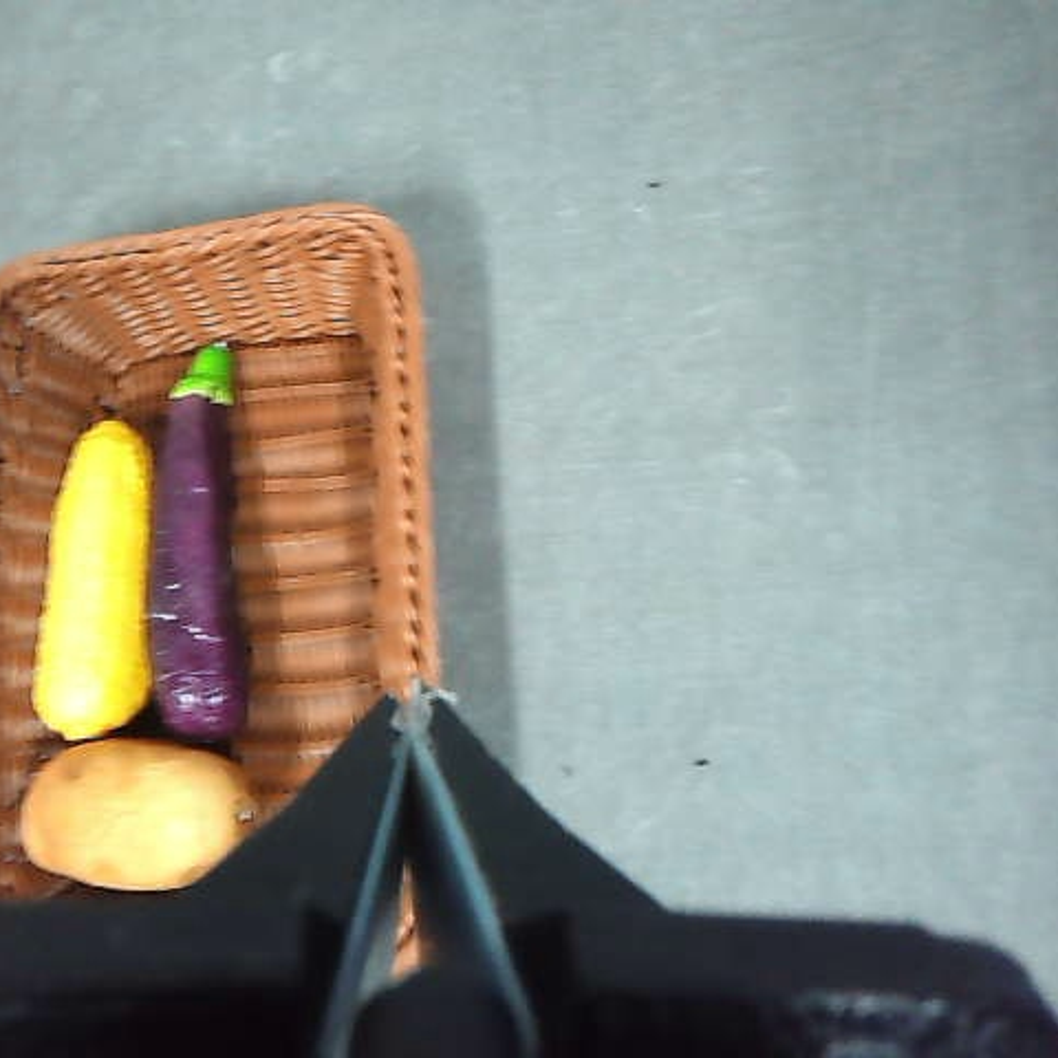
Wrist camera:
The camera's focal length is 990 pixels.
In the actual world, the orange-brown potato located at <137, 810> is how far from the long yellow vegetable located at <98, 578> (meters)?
0.093 m
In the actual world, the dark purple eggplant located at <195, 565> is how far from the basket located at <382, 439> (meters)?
0.090 m
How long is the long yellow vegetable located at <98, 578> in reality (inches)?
4.9 in
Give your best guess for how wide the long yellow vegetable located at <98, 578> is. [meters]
0.041 m
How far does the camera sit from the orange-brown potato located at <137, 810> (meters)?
0.362 m
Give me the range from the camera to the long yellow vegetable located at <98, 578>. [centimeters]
39.8 cm
